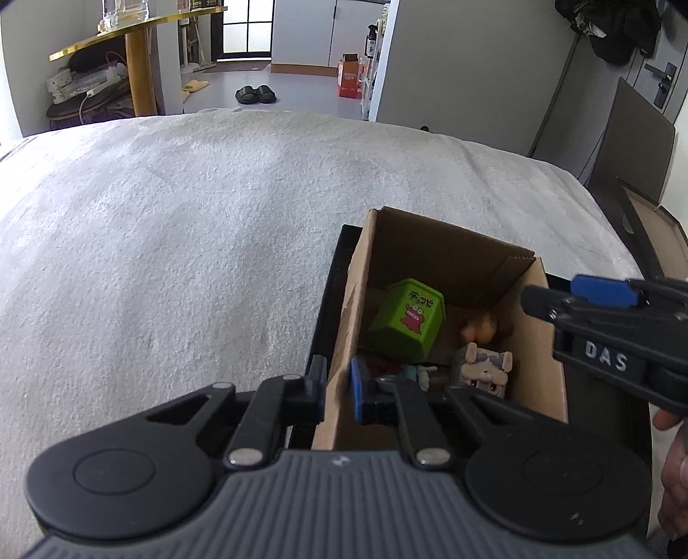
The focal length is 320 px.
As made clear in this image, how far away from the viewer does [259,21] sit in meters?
2.125

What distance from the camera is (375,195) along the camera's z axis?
0.441 m

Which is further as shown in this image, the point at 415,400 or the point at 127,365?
the point at 127,365

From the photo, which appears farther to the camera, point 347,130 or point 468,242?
point 347,130

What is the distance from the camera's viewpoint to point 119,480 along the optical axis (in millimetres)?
43

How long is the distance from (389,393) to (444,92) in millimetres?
1635

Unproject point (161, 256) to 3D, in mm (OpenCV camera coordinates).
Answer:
(-198, -33, 317)

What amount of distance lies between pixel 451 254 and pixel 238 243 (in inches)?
8.73

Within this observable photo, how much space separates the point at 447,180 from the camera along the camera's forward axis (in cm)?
49.9

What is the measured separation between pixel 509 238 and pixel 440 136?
312 mm

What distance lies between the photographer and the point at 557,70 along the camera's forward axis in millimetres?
1060

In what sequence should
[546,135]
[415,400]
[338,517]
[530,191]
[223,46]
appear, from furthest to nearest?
[223,46] → [546,135] → [530,191] → [415,400] → [338,517]

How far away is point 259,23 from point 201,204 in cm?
296.7

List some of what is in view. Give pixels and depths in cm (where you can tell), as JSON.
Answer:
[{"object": "green carton", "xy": [406, 321], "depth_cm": 22.9}, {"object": "box", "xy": [348, 309]}]

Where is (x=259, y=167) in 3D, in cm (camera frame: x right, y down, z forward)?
(-12.1, -18.1, 45.3)

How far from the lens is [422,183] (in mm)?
481

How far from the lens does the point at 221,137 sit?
511 mm

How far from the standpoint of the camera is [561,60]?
3.305ft
